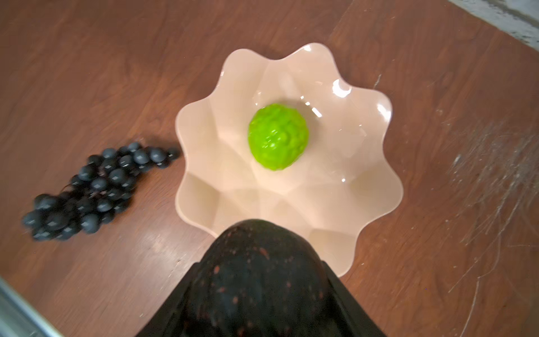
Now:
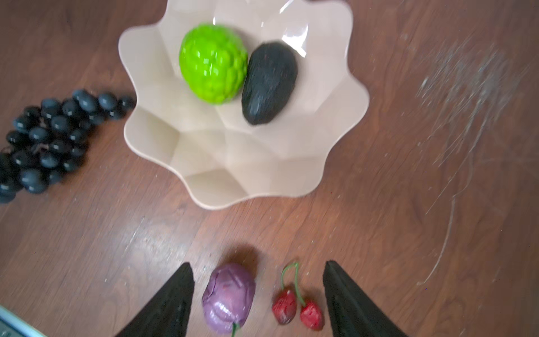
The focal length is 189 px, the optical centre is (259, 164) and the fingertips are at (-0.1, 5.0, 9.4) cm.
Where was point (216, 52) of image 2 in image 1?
[277, 132]
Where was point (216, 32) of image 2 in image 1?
[280, 114]
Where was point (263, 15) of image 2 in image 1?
[305, 88]
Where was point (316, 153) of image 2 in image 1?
[348, 231]
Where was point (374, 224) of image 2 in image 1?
[396, 295]
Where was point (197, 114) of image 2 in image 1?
[235, 171]
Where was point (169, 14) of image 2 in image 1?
[220, 89]
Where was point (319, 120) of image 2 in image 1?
[351, 196]
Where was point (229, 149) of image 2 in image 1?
[262, 207]
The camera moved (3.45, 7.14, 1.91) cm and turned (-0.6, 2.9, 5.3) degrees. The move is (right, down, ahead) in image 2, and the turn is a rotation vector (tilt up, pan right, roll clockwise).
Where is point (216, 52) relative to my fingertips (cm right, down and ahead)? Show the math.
Match in image 1: (277, 132)
Lens distortion: small
With the camera's turn undone = (277, 132) rotated by (0.6, -2.9, -5.3) degrees = (264, 129)
Disparity in y = 129 - 52 = 77 px
Pixels from centre = 129 - 164 = -35 px
Depth = (focal length × move down - pixels from centre × move ahead) / disparity = (189 × 7.14 - (-35) × 1.91) / 77 = (1349.46 - (-66.85)) / 77 = 1416.31 / 77 = 18.4 cm
Right of the camera ≈ -4.1 cm
Down from the camera ≈ -10.1 cm
Offset = (right, down, depth) - fingertips = (-4.1, -10.1, 18.4) - (-0.1, 5.0, 9.4) = (-4.0, -15.1, 9.0) cm
Is that point where the fingertips would close? no
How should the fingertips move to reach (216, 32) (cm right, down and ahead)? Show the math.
Match in image 1: (280, 114)
Lens distortion: small
With the camera's turn undone = (280, 114) rotated by (0.6, -2.9, -5.3) degrees = (266, 111)
Disparity in y = 111 - 32 = 79 px
Pixels from centre = 111 - 164 = -53 px
Depth = (focal length × move down - pixels from centre × move ahead) / disparity = (189 × 7.14 - (-53) × 1.91) / 79 = (1349.46 - (-101.23)) / 79 = 1450.69 / 79 = 18.4 cm
Right of the camera ≈ -4.2 cm
Down from the camera ≈ -12.0 cm
Offset = (right, down, depth) - fingertips = (-4.2, -12.0, 18.4) - (-0.1, 5.0, 9.4) = (-4.1, -17.0, 9.0) cm
Is that point where the fingertips would close? no
